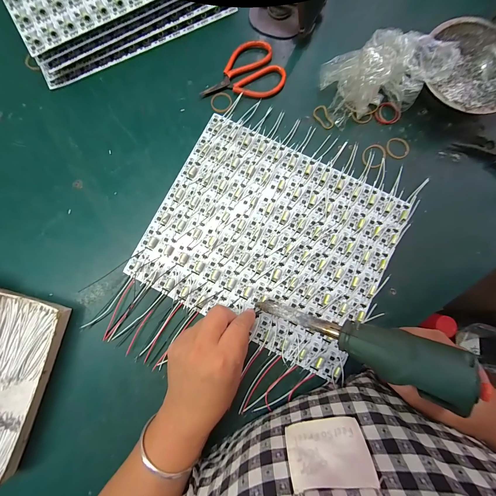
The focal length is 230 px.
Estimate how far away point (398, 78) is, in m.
0.240
